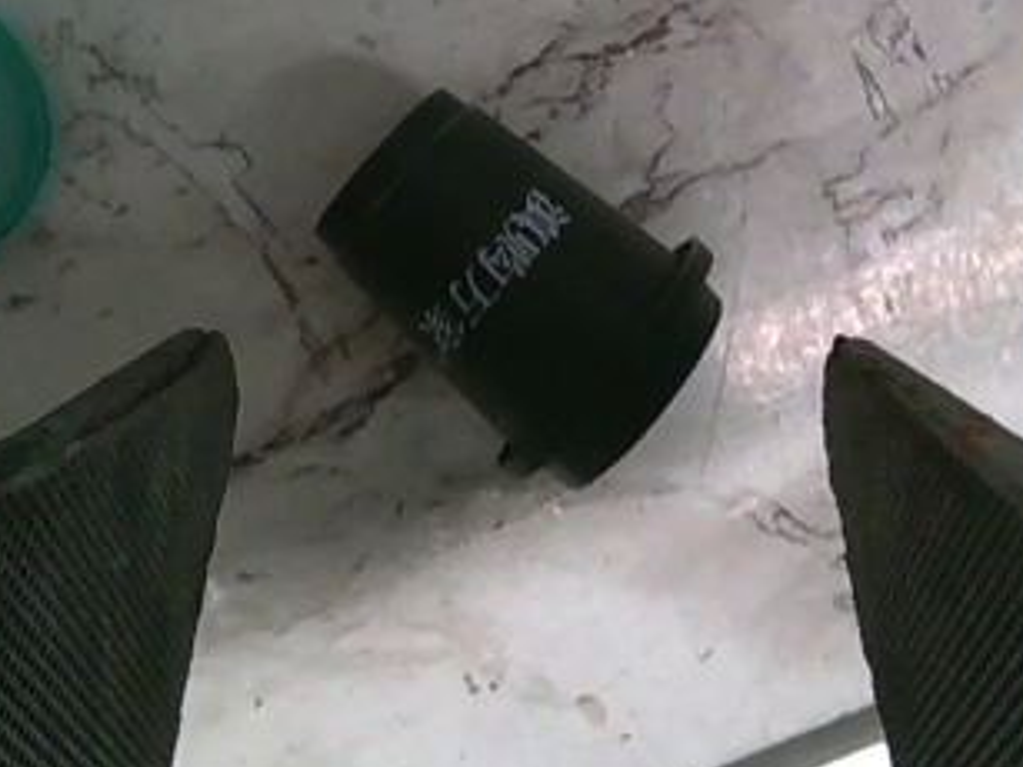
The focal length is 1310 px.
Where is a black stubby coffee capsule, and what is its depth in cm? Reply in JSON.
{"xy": [558, 315], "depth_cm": 14.6}
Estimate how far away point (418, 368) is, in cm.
17.6
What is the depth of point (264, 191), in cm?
17.0
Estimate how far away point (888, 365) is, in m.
0.13
